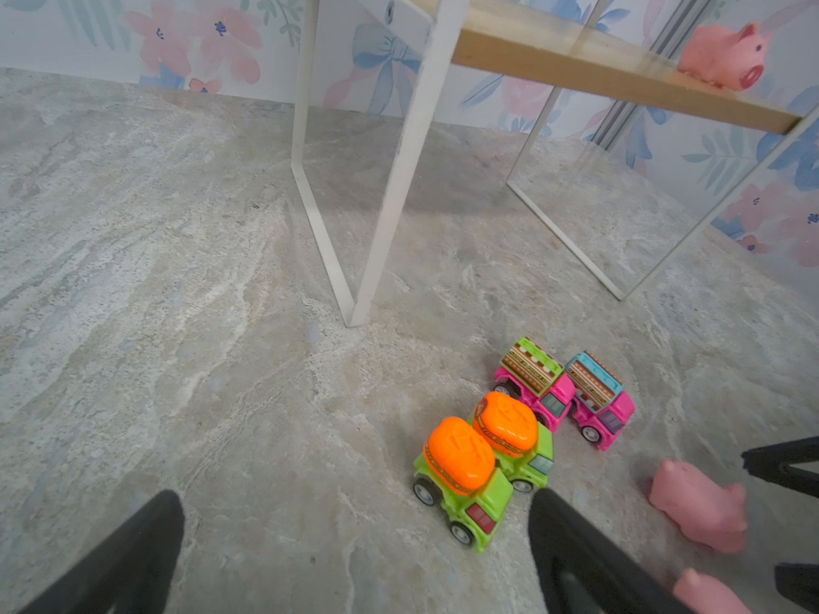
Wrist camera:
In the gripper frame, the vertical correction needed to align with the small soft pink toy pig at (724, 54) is twelve centimetres up.
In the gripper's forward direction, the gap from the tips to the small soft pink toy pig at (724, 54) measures twenty centimetres.
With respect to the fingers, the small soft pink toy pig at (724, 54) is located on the right.
